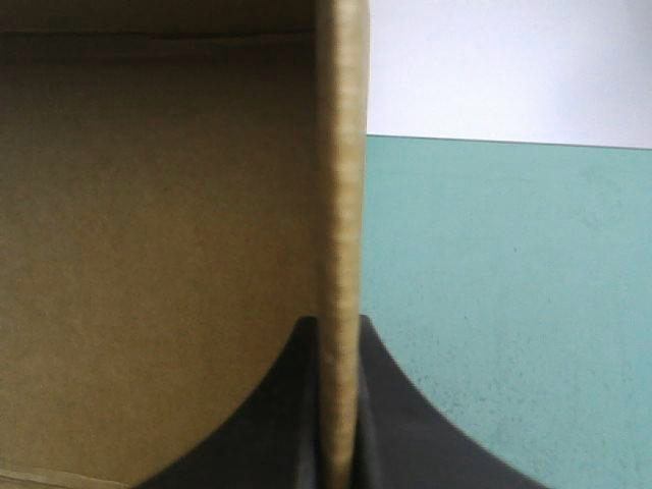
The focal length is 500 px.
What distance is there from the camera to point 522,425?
396mm

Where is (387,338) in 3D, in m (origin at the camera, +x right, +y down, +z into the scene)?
(0.055, 0.103, 0.441)

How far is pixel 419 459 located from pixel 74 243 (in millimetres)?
156

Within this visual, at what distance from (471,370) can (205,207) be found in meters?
0.324

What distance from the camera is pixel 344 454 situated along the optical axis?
0.083 meters

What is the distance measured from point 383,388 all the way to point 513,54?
61.0 centimetres

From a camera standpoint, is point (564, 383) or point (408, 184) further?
point (408, 184)

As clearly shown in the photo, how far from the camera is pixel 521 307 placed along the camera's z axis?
17.69 inches

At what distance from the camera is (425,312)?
45.2cm

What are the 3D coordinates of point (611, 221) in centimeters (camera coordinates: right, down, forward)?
(27.7, 0.1, 49.1)

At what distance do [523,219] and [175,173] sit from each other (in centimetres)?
40.9

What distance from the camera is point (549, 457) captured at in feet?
1.253

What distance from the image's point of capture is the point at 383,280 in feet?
1.550

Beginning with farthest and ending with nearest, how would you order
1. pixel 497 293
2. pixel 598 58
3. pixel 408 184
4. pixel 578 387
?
1. pixel 598 58
2. pixel 408 184
3. pixel 497 293
4. pixel 578 387

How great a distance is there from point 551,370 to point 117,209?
375 millimetres

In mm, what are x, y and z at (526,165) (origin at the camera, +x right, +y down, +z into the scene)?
(213, -59, 537)

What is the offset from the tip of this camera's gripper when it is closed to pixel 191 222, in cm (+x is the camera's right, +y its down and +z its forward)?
(-4.8, -3.1, 5.2)

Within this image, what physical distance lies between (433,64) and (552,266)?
28.3 cm

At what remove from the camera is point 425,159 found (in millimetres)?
551

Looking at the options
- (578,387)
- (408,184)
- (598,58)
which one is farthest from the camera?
(598,58)

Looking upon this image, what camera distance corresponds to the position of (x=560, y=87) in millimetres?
589

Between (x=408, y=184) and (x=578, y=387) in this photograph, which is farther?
(x=408, y=184)

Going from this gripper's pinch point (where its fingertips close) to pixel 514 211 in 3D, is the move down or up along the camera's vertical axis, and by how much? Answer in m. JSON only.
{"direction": "up", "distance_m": 0.041}

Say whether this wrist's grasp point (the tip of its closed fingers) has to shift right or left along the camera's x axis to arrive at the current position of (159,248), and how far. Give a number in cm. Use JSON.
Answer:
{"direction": "left", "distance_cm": 5.9}

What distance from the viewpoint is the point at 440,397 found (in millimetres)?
411

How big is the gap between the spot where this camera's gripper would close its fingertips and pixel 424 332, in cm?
33.8

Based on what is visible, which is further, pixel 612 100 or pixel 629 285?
pixel 612 100
